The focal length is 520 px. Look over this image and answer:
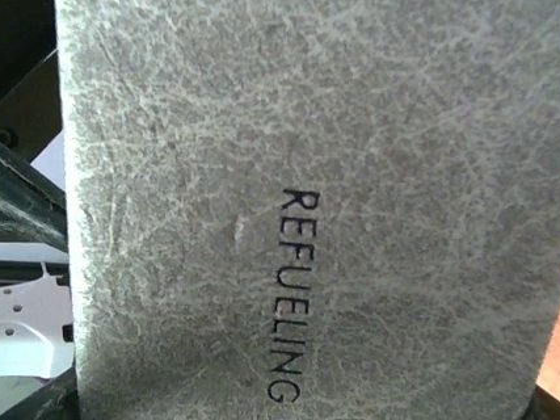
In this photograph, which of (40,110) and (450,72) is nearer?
(450,72)

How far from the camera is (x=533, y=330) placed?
2.61 inches

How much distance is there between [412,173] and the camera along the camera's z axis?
60 millimetres

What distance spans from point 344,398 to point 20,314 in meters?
0.359

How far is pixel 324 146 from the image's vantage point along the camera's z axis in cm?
5.9

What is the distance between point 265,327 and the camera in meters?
0.067

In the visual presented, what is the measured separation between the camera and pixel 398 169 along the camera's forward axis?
6.0 cm

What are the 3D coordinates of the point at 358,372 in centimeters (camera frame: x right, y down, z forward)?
(1.1, 2.2, 6.9)

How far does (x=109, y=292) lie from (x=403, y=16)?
49 millimetres

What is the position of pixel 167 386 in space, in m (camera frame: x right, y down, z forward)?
(-0.016, 0.025, 0.072)

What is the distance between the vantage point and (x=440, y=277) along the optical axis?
0.064 metres

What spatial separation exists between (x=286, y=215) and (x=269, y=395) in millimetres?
26

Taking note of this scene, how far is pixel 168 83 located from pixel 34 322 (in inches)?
14.21

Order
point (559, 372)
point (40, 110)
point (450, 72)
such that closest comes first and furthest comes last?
point (450, 72) < point (40, 110) < point (559, 372)

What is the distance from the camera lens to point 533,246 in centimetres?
6.2

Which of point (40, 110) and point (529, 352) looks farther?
point (40, 110)

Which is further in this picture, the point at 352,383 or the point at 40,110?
the point at 40,110

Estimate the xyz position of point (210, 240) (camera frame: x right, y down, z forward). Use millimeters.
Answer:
(-9, 4, 64)

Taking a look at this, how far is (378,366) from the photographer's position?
0.225ft

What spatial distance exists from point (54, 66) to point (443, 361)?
13.0 cm

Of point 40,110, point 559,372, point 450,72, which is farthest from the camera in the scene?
point 559,372

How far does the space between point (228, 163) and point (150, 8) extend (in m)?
0.019

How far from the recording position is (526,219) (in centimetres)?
6.1
